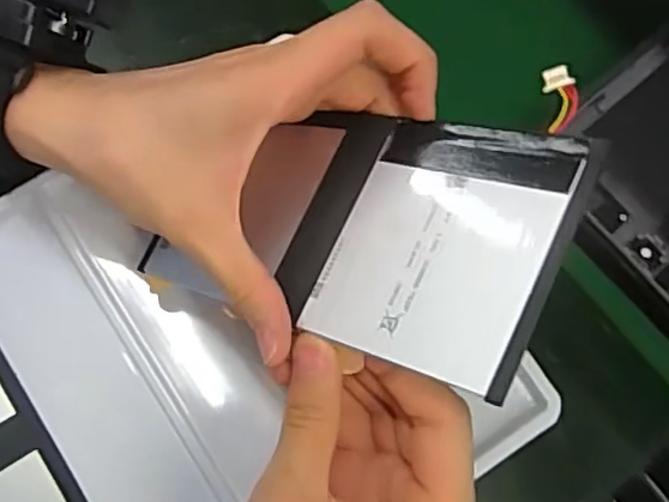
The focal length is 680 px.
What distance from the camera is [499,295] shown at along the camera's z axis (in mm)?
226

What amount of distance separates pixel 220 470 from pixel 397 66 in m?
0.201

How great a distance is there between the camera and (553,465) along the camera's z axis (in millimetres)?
377

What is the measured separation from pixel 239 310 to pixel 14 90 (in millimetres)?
120

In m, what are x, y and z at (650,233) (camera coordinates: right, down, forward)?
(0.167, -0.008, 0.403)

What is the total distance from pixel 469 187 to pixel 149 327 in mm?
176

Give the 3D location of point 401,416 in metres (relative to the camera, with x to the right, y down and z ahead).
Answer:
(0.023, 0.063, 0.261)

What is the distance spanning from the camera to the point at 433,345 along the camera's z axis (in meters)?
0.226

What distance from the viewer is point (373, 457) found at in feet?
0.891

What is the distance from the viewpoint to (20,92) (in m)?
0.249

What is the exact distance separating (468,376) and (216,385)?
0.156 meters

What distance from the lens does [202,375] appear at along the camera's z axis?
0.334 m

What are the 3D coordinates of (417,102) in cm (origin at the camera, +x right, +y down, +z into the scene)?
(2.9, -5.5, 26.3)

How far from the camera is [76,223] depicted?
0.331 m

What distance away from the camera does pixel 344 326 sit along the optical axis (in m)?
0.242

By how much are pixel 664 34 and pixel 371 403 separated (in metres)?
0.300

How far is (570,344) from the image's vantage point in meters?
0.388
